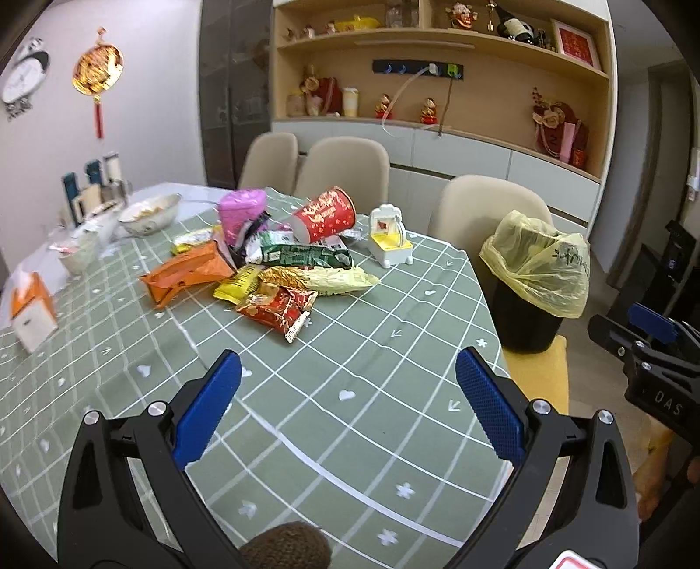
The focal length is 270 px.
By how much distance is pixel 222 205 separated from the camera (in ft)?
1.27

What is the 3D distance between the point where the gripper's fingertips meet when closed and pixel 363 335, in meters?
0.17

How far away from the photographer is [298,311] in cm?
30.0

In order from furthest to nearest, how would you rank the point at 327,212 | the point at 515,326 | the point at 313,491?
1. the point at 515,326
2. the point at 327,212
3. the point at 313,491

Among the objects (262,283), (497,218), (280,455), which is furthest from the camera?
(497,218)

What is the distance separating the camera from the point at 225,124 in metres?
1.46

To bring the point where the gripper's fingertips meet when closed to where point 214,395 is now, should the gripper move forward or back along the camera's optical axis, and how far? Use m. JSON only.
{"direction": "back", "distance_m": 0.049}

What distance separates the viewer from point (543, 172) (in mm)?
771

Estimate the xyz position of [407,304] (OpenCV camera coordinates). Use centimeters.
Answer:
(7.7, 3.4, 34.3)

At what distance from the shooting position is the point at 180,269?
1.007 feet

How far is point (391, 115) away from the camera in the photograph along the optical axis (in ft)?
4.01

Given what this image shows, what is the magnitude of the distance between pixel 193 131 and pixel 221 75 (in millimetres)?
525

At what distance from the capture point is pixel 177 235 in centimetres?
48.7

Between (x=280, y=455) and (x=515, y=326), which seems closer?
(x=280, y=455)

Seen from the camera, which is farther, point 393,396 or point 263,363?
point 263,363

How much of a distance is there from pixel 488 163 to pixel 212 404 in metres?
1.12

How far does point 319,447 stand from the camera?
0.628 ft

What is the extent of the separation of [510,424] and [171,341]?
0.33 m

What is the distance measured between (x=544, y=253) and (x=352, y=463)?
472mm

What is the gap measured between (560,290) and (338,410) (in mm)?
459

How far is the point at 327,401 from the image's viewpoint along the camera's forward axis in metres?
0.23

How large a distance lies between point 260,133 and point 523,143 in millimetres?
1434

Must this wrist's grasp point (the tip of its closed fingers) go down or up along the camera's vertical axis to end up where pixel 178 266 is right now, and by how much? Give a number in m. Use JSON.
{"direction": "up", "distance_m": 0.050}

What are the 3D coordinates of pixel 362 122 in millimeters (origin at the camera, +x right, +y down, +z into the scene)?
(62, -700, 1063)

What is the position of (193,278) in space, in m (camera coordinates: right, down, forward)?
(-0.202, 0.000, 0.311)

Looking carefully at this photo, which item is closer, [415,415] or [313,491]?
[313,491]

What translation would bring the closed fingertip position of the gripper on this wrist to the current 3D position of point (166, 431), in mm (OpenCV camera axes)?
(-54, 11, -74)
